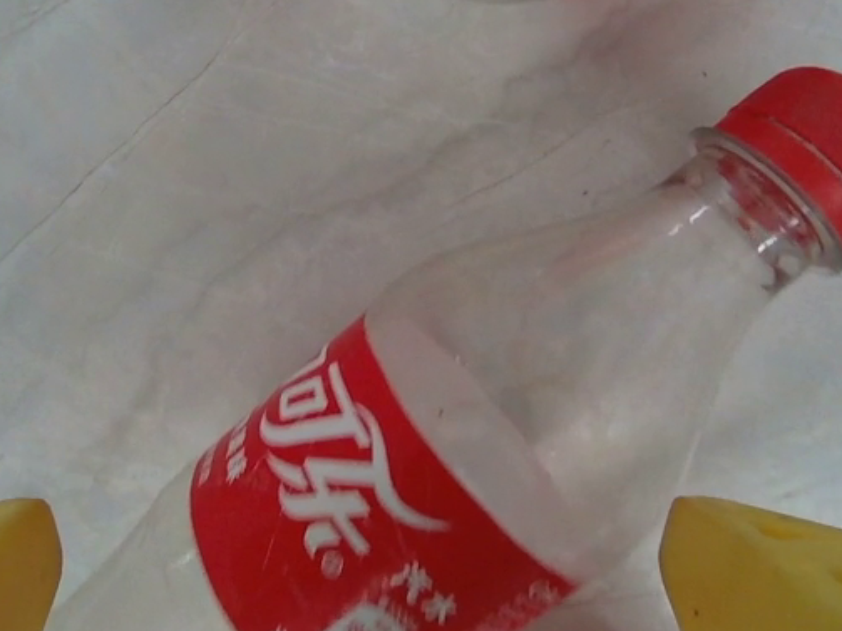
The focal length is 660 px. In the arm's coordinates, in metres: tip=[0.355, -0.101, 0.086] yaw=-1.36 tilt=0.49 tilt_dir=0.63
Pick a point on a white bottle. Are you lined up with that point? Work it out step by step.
White bottle: pixel (290, 578)
Where the gripper would land: (363, 527)
Offset right in the image: about -0.011 m
Offset up in the image: about -0.009 m
Image right, in the arm's axes = (cos(yaw), sin(yaw)) = (cos(-1.36), sin(-1.36)) = (0.209, -0.978)
Image up, in the arm's axes = (-sin(yaw), cos(yaw)) = (0.978, 0.209)
Move = offset right * image right + offset up * image up = -0.011 * (0.209, -0.978) + (-0.009) * (0.978, 0.209) = (-0.011, 0.009) m
Goal = tip + move = (0.355, -0.101) + (-0.011, 0.009) = (0.344, -0.092) m
Length of the move = sqrt((-0.011)^2 + 0.009^2) = 0.014 m
Lined up (within 0.02 m)? 0.014 < 0.02, so yes
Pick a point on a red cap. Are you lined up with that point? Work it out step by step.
Red cap: pixel (826, 129)
Where the gripper would land: (363, 527)
Offset right in the image: about 0.066 m
Offset up in the image: about 0.057 m
Image right, in the arm's axes = (cos(yaw), sin(yaw)) = (cos(-1.36), sin(-1.36)) = (0.209, -0.978)
Image up, in the arm's axes = (-sin(yaw), cos(yaw)) = (0.978, 0.209)
Move = offset right * image right + offset up * image up = 0.066 * (0.209, -0.978) + 0.057 * (0.978, 0.209) = (0.070, -0.053) m
Goal = tip + move = (0.355, -0.101) + (0.070, -0.053) = (0.425, -0.154) m
Length of the move = sqrt(0.070^2 + (-0.053)^2) = 0.088 m
Lined up (within 0.02 m)? 0.088 >= 0.02, so no
